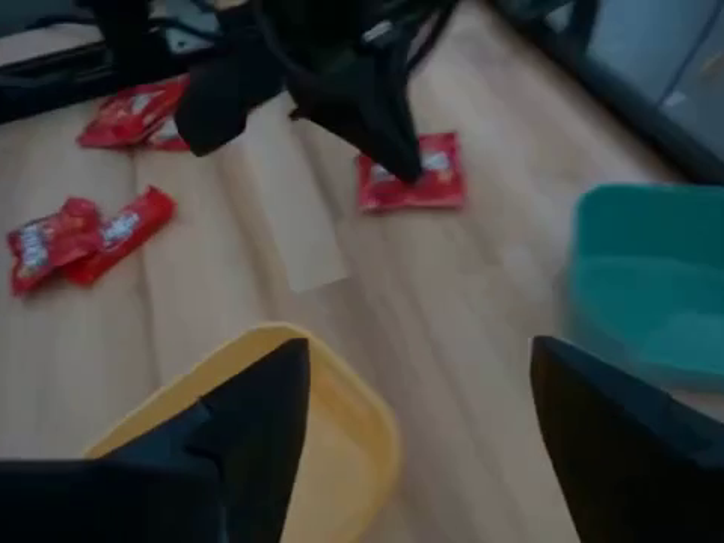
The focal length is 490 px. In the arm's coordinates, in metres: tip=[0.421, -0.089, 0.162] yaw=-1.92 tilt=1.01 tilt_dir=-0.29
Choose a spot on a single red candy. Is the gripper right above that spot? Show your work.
Single red candy: at (438, 184)
Spot straight below the gripper: (418, 517)
Error right in the image ≈ 0.029 m
Error up in the image ≈ 0.224 m
Image right, in the arm's axes = (cos(yaw), sin(yaw)) = (cos(-1.92), sin(-1.92)) = (-0.342, -0.940)
Image up, in the arm's axes = (-sin(yaw), cos(yaw)) = (0.940, -0.342)
Move = error right · image right + error up · image up = 0.029 · (-0.342, -0.940) + 0.224 · (0.940, -0.342) = (0.201, -0.104) m
New position = tip + move = (0.421, -0.089) + (0.201, -0.104) = (0.622, -0.193) m
Distance to move = √(0.201² + (-0.104)²) = 0.226 m
Lined up (within 0.02 m)? 0.226 ≥ 0.02, so no
